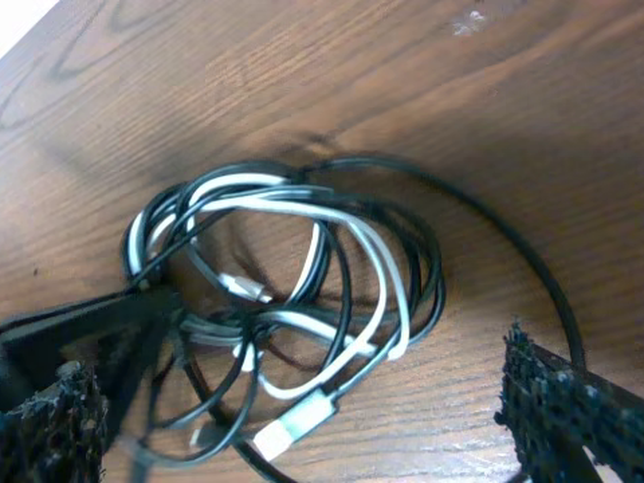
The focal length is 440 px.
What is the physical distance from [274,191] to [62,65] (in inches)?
13.68

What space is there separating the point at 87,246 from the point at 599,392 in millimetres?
345

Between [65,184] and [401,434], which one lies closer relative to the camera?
[401,434]

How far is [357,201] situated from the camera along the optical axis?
22.0 cm

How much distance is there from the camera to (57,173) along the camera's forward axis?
1.225ft

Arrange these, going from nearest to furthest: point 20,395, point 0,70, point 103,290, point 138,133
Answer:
1. point 20,395
2. point 103,290
3. point 138,133
4. point 0,70

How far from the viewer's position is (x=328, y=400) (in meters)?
0.210

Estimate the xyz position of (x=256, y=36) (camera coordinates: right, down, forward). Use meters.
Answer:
(-0.045, -0.139, 0.292)

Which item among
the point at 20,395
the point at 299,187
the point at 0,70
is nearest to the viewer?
the point at 20,395

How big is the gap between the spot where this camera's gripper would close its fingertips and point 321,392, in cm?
12.5

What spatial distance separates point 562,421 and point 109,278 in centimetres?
30.6

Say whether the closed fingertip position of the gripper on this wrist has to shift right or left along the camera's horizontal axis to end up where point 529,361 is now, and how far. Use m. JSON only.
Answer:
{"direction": "right", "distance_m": 0.047}

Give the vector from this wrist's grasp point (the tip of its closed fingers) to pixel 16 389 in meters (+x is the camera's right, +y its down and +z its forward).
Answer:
(-0.102, 0.019, 0.053)

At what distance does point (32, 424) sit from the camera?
0.066 meters

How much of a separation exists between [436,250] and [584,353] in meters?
0.069

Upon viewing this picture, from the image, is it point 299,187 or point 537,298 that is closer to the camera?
point 537,298

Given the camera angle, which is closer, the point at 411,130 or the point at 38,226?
the point at 411,130

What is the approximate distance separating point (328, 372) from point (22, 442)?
0.512ft

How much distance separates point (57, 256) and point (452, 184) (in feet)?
1.040

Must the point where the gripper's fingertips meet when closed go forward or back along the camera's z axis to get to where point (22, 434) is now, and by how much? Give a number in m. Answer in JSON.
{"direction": "back", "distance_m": 0.031}

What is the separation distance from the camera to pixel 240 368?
0.751 feet

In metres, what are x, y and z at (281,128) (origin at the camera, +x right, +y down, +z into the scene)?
(-0.025, -0.069, 0.265)

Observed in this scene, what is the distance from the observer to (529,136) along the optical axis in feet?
0.654

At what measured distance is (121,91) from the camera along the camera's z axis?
13.88 inches

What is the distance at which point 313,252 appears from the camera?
0.228m

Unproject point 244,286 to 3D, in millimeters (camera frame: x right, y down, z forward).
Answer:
(-45, 26, 250)

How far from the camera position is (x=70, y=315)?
0.183 meters
